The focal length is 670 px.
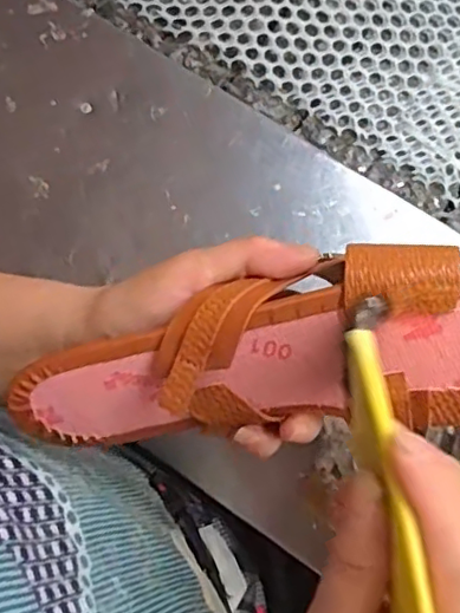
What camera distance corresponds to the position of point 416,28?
0.503 meters

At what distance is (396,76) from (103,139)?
0.758 feet

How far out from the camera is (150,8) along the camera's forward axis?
53.3cm

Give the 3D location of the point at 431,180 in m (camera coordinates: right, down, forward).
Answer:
(0.152, -0.096, 0.480)

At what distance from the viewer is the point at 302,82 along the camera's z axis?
50.2cm

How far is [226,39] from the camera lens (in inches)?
20.22

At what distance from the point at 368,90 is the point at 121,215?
211 millimetres

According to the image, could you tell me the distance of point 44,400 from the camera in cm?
30.6

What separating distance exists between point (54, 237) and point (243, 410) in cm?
25.7

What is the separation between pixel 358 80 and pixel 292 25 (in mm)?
71

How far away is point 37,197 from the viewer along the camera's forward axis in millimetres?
501

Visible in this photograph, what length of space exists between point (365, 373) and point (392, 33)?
37.1 centimetres

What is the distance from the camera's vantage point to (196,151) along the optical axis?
48.4 centimetres

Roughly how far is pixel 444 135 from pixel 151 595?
362 millimetres

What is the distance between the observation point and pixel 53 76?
0.512m

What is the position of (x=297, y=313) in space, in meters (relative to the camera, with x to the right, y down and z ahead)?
(0.028, 0.002, 0.268)

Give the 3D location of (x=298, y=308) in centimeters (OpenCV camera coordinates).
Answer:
(2.8, 0.0, 26.8)

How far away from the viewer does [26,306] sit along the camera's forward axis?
0.329m
